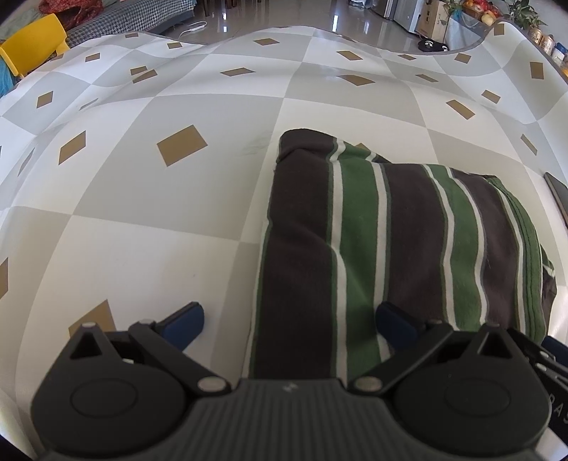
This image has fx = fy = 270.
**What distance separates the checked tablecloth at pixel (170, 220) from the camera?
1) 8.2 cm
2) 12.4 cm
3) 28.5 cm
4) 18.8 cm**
4

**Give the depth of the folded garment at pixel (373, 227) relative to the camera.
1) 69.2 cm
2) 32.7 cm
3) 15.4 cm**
3

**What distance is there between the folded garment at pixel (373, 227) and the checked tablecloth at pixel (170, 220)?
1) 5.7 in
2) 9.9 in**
1

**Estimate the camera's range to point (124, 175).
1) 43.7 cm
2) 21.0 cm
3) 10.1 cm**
2

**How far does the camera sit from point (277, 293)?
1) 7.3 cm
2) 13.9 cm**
2

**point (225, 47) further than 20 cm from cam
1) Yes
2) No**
1

